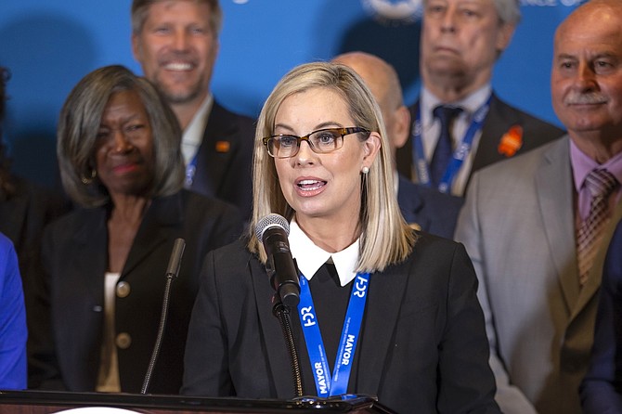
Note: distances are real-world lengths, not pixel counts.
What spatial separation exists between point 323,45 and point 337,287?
4278 millimetres

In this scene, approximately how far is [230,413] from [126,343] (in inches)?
139

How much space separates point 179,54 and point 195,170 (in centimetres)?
56

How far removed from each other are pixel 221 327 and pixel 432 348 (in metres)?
0.56

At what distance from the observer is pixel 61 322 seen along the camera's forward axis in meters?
7.49

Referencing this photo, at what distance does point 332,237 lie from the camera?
561cm

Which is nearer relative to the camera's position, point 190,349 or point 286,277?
point 286,277

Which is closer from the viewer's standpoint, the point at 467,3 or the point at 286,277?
the point at 286,277

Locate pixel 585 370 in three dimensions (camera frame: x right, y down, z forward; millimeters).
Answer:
(933, 557, 6984)

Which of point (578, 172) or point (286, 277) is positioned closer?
point (286, 277)

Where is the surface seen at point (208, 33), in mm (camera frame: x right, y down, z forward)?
(-467, -789, 9352)

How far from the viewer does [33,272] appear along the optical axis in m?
7.84

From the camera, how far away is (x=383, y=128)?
5676 millimetres

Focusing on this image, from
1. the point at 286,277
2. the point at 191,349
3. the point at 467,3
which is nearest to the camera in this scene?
the point at 286,277

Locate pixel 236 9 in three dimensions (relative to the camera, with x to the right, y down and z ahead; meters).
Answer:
(-0.35, -0.93, 9.63)

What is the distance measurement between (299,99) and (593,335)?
5.25 feet

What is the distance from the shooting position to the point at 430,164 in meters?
9.03

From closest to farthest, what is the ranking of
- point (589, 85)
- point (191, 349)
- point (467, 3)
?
point (191, 349), point (589, 85), point (467, 3)

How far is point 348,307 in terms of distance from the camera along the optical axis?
5.27 m

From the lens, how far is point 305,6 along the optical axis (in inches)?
377

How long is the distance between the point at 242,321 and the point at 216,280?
18cm

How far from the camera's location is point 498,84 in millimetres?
9359

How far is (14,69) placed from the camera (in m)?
9.91
